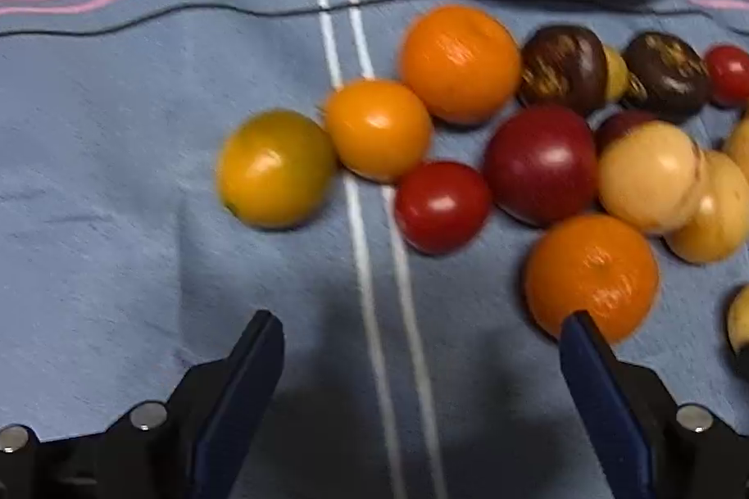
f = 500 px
The physical width of the yellow-green round fruit at 274,168 comes out to 37 mm.
The real-world distance between the yellow-green round fruit at 274,168 and the small orange citrus at 378,129 is approximately 36 mm.
The span of the small red tomato-like fruit at 443,207 from edge to edge is 32 mm.
The estimated distance from the dark red round fruit at 542,162 to the large orange mandarin at 460,64 is 44 mm.
